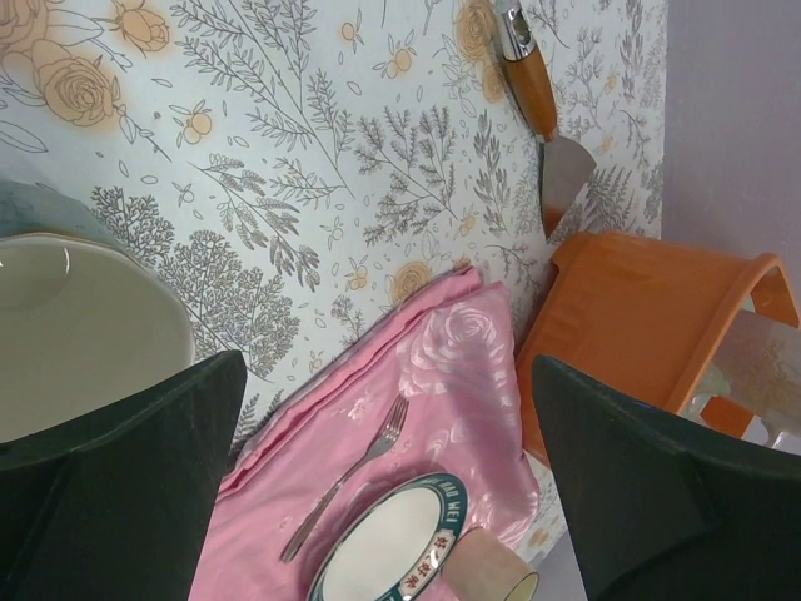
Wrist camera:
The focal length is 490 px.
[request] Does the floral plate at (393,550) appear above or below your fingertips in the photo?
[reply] Below
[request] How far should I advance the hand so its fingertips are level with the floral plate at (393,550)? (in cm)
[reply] Roughly 4.5 cm
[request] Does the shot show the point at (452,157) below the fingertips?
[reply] No
